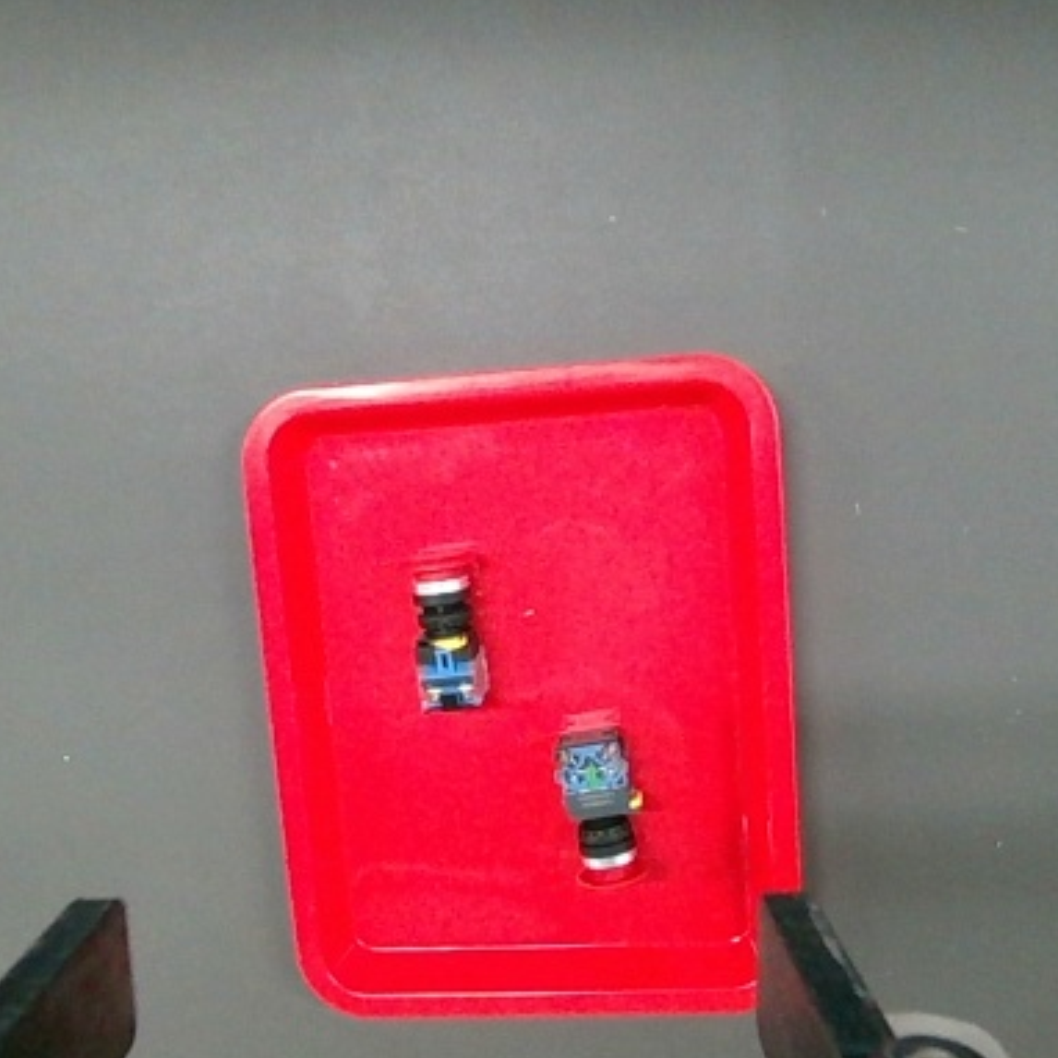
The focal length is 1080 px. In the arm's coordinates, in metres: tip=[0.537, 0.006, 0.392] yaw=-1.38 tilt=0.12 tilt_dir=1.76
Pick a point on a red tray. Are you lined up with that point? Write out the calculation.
Red tray: pixel (607, 494)
Where the gripper would land: (592, 611)
Offset right in the picture ≈ 0.009 m
Offset up in the picture ≈ 0.060 m
Picture right, in the arm's axes = (cos(yaw), sin(yaw)) = (cos(-1.38), sin(-1.38)) = (0.190, -0.982)
Picture up, in the arm's axes = (-sin(yaw), cos(yaw)) = (0.982, 0.190)
Move = offset right · picture right + offset up · picture up = 0.009 · (0.190, -0.982) + 0.060 · (0.982, 0.190) = (0.061, 0.003) m
Target = tip + move = (0.537, 0.006) + (0.061, 0.003) = (0.598, 0.009) m
Distance to move = √(0.061² + 0.003²) = 0.061 m
Lined up (within 0.02 m)? 0.061 ≥ 0.02, so no
